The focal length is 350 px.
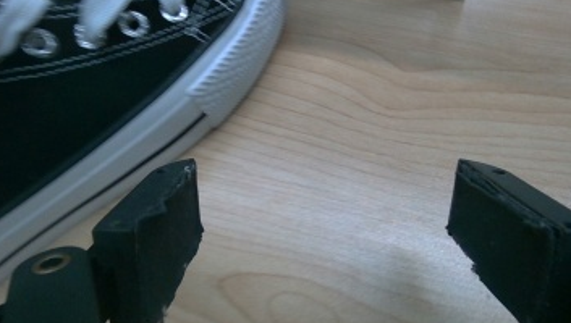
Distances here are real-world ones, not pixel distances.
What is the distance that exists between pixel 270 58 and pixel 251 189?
7.4cm

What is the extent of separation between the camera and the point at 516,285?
0.07m

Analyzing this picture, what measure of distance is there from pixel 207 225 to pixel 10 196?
6.7cm

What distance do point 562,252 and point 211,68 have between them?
0.416 feet

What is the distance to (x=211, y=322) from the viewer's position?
125 mm

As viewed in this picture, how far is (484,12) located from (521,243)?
160mm

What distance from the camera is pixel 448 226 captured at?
9.7cm

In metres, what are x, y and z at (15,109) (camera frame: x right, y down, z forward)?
(-0.090, -0.017, 0.118)

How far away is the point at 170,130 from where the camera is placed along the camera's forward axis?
146 millimetres

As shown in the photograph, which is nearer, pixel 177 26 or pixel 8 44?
pixel 8 44

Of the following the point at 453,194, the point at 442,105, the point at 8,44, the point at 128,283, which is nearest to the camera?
the point at 128,283

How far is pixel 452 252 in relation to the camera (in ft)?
0.42

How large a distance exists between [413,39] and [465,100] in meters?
0.04

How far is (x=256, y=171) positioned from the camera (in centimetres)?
15.2

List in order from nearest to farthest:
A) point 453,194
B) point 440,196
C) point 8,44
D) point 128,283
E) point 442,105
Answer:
point 128,283 < point 453,194 < point 8,44 < point 440,196 < point 442,105

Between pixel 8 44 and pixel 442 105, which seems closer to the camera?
pixel 8 44

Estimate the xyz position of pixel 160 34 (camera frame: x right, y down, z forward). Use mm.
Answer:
(-49, -50, 138)

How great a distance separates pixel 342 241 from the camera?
0.13 m

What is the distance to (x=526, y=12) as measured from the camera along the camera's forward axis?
0.18 metres

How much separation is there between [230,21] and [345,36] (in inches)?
2.64

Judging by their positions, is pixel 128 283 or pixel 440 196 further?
pixel 440 196

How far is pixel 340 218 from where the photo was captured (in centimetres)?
13.8

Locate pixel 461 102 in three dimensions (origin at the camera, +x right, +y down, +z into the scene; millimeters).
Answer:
(81, -27, 158)
